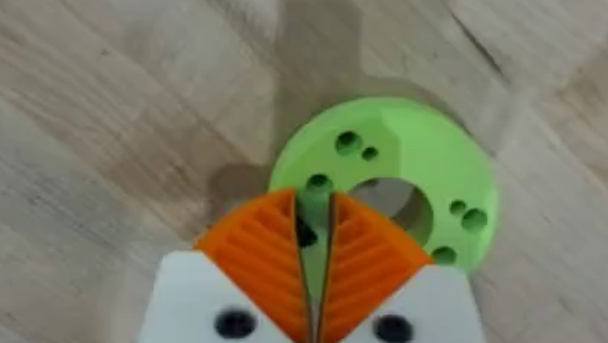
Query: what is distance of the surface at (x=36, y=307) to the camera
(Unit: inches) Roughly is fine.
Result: about 9 in
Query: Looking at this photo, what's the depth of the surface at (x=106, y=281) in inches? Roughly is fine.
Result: about 9 in
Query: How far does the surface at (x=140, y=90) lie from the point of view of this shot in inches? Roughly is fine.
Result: about 8 in
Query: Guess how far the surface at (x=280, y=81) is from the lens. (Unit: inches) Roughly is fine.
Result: about 8 in
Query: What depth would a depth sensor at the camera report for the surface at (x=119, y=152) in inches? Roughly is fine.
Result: about 8 in
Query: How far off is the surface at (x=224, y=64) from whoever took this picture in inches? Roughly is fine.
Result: about 8 in
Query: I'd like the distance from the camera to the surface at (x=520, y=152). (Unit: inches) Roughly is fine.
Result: about 9 in
